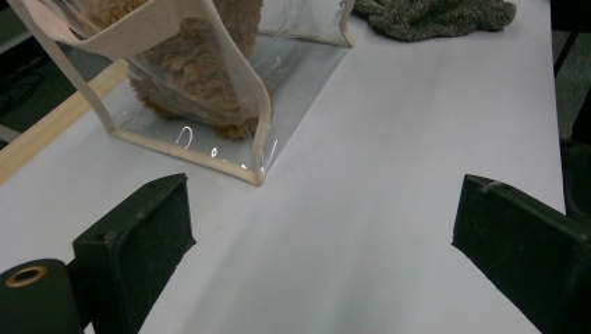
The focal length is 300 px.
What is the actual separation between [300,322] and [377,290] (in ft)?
0.19

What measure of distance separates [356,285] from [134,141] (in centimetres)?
27.8

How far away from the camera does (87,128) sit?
363 mm

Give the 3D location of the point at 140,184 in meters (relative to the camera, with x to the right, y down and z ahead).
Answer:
(-0.155, 0.017, 0.300)

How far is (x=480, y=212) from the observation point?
0.278ft

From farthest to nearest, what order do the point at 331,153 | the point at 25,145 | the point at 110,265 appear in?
the point at 25,145, the point at 331,153, the point at 110,265

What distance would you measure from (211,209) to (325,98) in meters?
0.18

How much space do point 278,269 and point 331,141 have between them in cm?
13.8

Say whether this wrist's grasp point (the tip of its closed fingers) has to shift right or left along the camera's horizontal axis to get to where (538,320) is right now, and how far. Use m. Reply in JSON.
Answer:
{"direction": "right", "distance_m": 0.047}

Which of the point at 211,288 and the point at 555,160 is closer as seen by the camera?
the point at 211,288

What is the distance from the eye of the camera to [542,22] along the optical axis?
1.269ft

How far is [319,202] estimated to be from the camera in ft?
0.87

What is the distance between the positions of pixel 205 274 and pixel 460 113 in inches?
11.31

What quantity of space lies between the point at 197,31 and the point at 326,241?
0.19 m

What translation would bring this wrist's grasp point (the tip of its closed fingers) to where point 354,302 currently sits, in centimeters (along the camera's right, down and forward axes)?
(3.2, 8.8, 9.8)

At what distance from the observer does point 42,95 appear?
5.753ft

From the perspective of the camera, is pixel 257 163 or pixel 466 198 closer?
pixel 466 198

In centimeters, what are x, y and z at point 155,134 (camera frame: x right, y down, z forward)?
(-15.9, -3.7, 34.2)

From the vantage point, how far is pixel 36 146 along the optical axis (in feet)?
1.17

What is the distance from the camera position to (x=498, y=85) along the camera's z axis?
1.073 ft

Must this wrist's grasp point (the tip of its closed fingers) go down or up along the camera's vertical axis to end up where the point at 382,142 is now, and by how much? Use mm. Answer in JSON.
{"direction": "up", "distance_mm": 32}

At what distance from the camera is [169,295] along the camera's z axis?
22.8 centimetres

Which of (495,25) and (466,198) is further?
(495,25)

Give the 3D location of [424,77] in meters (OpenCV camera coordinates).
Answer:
(0.149, -0.105, 0.350)

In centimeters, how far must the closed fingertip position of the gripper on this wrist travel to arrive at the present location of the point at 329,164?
17.7

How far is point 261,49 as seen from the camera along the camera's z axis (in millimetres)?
420

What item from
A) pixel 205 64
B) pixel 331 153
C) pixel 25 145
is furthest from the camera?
pixel 25 145
